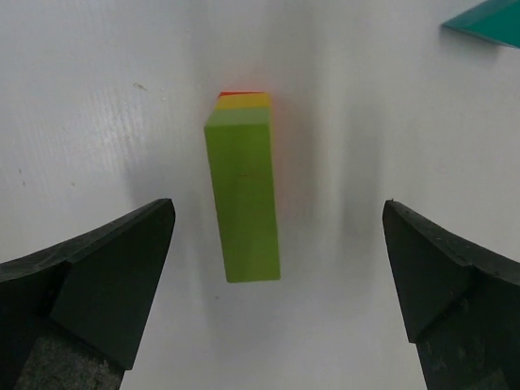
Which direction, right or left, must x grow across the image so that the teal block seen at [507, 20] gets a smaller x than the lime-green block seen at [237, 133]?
left

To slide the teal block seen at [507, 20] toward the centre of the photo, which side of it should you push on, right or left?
right

